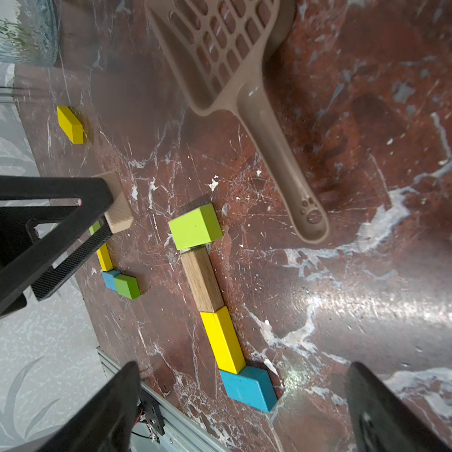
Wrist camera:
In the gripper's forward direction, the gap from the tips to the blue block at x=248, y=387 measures 8.8 centimetres.
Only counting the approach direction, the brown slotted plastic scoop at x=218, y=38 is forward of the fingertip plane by 15.0 centimetres.
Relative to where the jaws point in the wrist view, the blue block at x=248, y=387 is 14.4 centimetres down.
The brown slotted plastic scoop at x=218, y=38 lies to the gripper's left.
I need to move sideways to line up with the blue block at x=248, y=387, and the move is 0.5 centimetres right.
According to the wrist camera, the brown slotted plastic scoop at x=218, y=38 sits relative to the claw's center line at 11.8 centimetres up.
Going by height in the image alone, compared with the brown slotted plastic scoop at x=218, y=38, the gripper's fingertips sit lower.
